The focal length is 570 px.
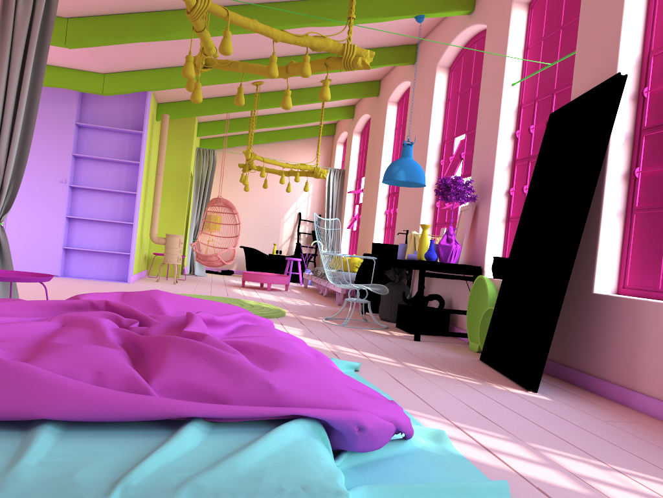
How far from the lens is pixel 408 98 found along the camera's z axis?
32.0 ft

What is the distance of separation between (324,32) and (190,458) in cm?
707

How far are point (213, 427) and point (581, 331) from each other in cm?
339

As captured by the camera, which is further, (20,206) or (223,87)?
(223,87)

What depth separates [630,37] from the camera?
4.22 metres

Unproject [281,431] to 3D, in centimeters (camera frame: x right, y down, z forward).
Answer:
(-15, 53, 172)

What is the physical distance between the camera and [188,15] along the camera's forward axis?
13.5ft

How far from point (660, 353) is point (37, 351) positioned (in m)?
3.43

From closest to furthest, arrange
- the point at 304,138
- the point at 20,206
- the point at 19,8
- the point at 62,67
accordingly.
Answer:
the point at 19,8 < the point at 62,67 < the point at 20,206 < the point at 304,138

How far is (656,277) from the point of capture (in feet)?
12.8

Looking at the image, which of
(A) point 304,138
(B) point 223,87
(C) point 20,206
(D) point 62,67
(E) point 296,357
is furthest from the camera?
(A) point 304,138

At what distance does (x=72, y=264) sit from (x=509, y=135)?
670 centimetres

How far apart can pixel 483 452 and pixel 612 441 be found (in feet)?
2.76

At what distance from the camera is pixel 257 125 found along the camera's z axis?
12.4 meters

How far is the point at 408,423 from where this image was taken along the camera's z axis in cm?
225

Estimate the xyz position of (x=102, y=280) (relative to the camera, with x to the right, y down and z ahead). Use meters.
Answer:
(-3.51, 0.38, 8.80)

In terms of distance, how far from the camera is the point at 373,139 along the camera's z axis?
1089cm

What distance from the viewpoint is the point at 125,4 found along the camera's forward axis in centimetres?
587

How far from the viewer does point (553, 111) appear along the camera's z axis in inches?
194

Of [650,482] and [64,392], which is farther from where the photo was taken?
[650,482]

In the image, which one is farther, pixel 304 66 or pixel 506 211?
pixel 506 211

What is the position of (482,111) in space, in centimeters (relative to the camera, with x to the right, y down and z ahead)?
(167, -159, 635)

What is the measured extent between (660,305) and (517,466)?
72.7 inches
